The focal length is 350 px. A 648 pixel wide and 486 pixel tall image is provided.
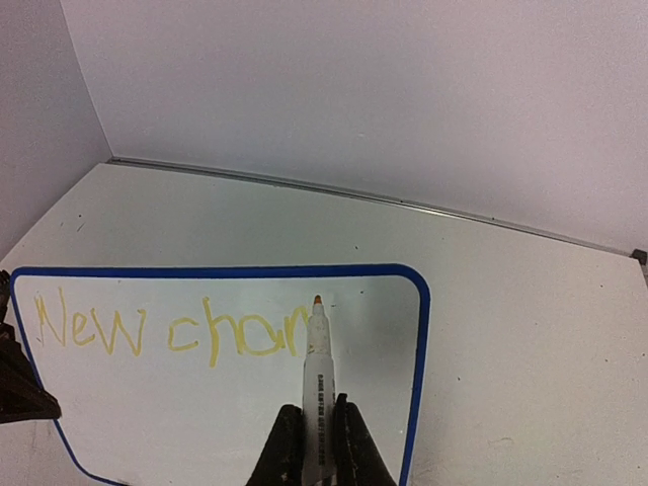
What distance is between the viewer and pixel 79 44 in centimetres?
54.1

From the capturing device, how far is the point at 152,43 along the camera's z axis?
496 mm

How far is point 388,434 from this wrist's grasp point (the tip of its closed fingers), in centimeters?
13.6

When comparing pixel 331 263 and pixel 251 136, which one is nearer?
pixel 331 263

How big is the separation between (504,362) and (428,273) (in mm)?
145

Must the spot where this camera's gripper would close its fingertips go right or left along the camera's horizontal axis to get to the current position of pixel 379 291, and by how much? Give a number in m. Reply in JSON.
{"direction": "right", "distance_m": 0.031}

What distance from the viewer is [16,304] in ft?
0.653

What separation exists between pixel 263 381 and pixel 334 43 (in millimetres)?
413

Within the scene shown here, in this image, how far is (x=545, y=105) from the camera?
0.356 metres

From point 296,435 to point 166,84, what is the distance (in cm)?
64.6

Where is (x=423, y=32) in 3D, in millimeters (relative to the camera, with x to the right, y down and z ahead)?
(131, -259, 359)

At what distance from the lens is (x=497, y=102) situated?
383 mm

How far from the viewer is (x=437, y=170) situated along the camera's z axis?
490 mm

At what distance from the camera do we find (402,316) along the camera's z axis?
184 mm

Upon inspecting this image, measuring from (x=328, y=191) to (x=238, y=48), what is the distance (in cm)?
27.6

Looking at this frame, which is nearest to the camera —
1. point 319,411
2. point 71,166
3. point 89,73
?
point 319,411

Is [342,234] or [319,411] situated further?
[342,234]

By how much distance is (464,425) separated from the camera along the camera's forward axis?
0.932 ft

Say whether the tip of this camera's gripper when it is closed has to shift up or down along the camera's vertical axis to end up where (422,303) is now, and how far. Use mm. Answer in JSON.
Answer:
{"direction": "up", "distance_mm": 20}

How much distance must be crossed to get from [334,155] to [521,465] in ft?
1.602

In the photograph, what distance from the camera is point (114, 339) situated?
0.650ft

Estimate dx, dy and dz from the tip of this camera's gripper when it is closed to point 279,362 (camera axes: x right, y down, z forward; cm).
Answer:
(-2.4, 1.8, 10.1)

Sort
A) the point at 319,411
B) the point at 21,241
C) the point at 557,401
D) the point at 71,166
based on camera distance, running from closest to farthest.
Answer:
the point at 319,411
the point at 557,401
the point at 21,241
the point at 71,166

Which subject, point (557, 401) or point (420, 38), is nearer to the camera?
point (557, 401)

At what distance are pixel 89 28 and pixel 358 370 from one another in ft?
2.515

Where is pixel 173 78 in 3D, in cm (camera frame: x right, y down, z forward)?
(-25.5, -29.6, 53.8)

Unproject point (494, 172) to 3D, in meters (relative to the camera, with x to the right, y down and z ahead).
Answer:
(0.256, -0.104, 0.452)
